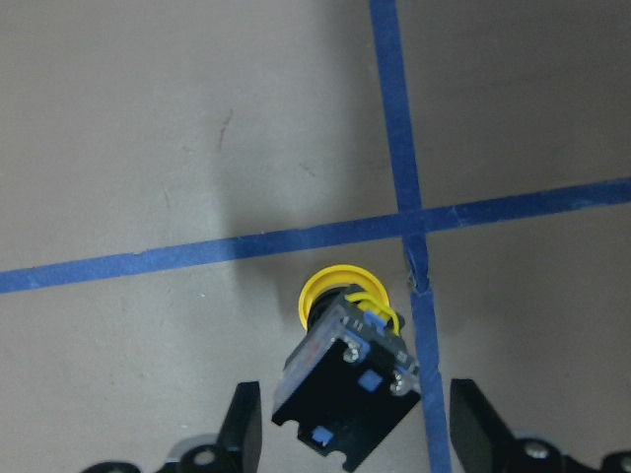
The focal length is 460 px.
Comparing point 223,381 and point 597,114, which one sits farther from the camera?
point 223,381

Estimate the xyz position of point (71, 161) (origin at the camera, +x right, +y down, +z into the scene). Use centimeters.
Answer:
(-10.3, -3.2, 19.1)

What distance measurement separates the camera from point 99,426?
0.727 feet

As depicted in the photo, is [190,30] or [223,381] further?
[223,381]

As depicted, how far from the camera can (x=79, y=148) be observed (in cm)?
19.0

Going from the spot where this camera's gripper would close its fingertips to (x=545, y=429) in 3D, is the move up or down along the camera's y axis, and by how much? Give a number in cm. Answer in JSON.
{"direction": "down", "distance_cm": 3.2}

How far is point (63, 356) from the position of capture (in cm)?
21.3

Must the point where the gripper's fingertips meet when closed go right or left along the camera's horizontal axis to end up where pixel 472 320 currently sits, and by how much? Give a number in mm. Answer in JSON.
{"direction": "right", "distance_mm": 56}

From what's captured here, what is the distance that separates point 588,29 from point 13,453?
1.053 feet

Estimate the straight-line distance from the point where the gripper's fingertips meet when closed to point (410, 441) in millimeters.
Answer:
76

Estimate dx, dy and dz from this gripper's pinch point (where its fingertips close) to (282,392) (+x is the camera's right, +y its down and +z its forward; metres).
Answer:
(-0.023, -0.012, -0.026)

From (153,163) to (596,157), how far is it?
0.592 ft

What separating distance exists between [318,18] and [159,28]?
0.062m

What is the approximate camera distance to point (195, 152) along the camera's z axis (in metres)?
0.188

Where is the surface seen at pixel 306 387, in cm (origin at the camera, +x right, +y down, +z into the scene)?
(-0.3, 4.1, 12.7)

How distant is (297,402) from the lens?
12.8 cm

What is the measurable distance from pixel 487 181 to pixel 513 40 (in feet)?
0.177

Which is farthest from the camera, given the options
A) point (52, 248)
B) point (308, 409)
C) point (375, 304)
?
point (52, 248)

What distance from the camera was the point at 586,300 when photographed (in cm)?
19.7

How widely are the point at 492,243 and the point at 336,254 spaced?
0.066 meters

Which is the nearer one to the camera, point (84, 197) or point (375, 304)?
point (375, 304)

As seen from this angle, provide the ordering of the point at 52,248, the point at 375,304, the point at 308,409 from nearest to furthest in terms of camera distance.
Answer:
the point at 308,409 → the point at 375,304 → the point at 52,248

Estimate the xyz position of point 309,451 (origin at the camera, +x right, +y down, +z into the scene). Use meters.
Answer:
(-0.004, 0.103, 0.220)

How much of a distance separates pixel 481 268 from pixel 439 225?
2.7 cm

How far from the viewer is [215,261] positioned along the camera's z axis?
19.9 centimetres

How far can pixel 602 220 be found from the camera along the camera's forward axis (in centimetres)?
18.9

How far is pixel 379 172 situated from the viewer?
18.8 cm
